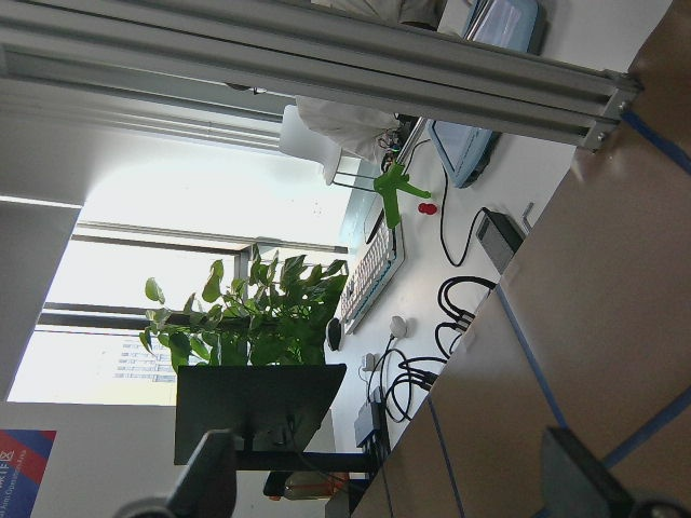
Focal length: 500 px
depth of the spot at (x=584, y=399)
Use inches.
about 17.9 inches
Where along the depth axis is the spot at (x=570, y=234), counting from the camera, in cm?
about 49.4 centimeters
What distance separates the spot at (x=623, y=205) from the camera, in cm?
about 43.3 centimeters
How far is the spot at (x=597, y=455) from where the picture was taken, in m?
about 0.435 meters
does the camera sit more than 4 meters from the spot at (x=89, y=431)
no
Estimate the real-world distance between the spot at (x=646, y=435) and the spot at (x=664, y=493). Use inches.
about 1.7 inches
